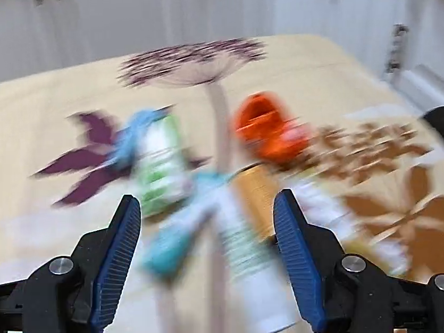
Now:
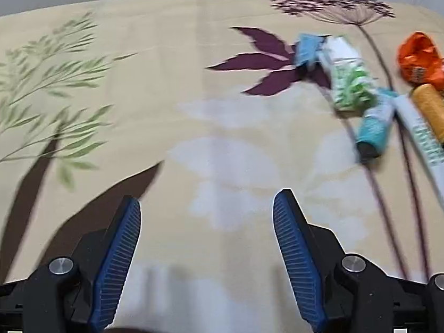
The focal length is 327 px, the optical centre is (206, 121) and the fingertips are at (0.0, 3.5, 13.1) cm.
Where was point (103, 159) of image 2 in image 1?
out of view
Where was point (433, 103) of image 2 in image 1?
[257, 193]
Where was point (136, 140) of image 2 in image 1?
out of view
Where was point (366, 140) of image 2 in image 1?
[151, 261]
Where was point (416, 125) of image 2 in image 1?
[232, 226]
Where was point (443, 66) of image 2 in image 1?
[285, 133]
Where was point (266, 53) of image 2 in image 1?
[90, 148]
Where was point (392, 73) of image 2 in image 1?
[232, 146]
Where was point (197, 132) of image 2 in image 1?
[9, 253]
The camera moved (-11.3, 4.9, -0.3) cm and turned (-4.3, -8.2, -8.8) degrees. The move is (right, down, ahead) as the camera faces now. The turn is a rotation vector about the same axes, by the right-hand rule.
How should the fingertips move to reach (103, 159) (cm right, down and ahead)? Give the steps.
Match in image 1: out of view, so can't triangulate
Depth by eye ≈ 19.1 cm
Right of the camera ≈ -6.2 cm
Down from the camera ≈ 2.4 cm
Offset = (right, down, depth) - fingertips = (-6.2, 2.4, 19.1) - (0.0, 3.5, 13.1) = (-6.2, -1.1, 6.0) cm
Between the fingers? no
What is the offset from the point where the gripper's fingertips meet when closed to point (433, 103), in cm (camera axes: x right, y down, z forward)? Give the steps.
Match in image 1: (257, 193)
Lens distortion: too large to triangulate
Depth by eye ≈ 19.4 cm
Right of the camera ≈ 16.4 cm
Down from the camera ≈ -1.3 cm
Offset = (right, down, depth) - fingertips = (16.4, -1.3, 19.4) - (0.0, 3.5, 13.1) = (16.4, -4.8, 6.3) cm
Between the fingers? no
